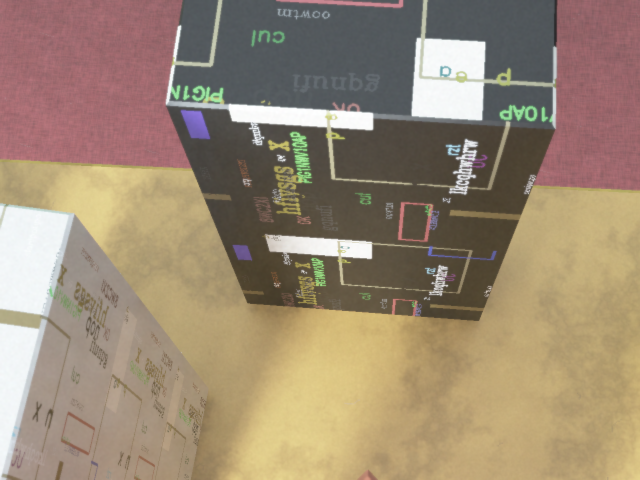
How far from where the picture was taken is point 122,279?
0.796ft

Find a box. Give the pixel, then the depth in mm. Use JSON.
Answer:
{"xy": [366, 143], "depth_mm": 238}

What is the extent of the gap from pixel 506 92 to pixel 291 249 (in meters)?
0.112

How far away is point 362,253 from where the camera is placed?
0.315 metres

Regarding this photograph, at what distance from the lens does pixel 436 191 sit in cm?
26.2

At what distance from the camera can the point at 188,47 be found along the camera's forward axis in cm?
23.3

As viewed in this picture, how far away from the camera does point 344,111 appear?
226 mm

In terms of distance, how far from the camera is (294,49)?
23.2cm

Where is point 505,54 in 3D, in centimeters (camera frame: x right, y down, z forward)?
(4.3, -4.3, 22.9)

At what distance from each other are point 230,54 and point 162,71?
1215 millimetres

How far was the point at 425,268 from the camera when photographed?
323 mm

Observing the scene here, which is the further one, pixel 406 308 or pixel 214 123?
pixel 406 308

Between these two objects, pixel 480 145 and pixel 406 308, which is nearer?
pixel 480 145

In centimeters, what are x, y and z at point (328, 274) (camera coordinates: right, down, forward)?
(0.3, 1.2, 33.9)

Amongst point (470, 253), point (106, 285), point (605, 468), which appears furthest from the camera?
point (605, 468)

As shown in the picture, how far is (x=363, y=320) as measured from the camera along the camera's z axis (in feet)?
1.246

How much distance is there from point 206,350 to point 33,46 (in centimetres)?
116.7

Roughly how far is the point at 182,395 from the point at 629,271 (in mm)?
177
